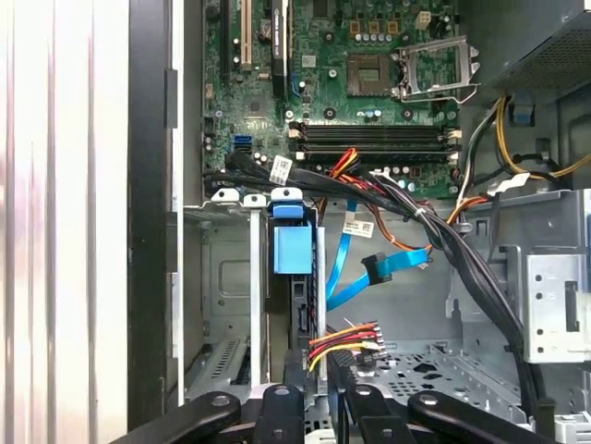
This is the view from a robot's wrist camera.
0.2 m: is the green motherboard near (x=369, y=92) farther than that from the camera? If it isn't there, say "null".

yes

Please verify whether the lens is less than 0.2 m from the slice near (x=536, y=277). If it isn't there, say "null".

null

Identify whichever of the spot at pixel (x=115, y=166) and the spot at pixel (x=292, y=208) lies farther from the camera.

the spot at pixel (x=115, y=166)

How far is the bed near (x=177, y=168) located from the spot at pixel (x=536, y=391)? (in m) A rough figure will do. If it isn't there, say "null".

null

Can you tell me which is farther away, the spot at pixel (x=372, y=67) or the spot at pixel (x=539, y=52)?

the spot at pixel (x=372, y=67)

